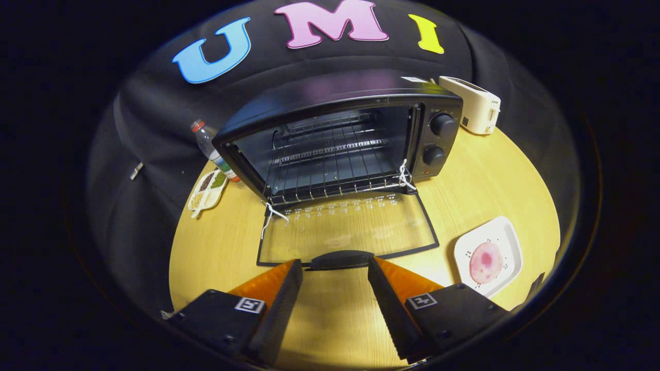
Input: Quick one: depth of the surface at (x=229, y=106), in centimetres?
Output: About 45.4 cm.
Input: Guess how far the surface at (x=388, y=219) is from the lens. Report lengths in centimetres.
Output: About 26.8 cm.
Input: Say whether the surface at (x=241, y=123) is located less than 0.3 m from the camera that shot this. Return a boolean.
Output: True
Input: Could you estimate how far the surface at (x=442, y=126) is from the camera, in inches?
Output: About 6.8 in.
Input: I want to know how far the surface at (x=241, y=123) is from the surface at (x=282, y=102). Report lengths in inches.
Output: About 2.4 in.
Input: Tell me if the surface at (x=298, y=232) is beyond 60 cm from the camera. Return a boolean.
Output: False
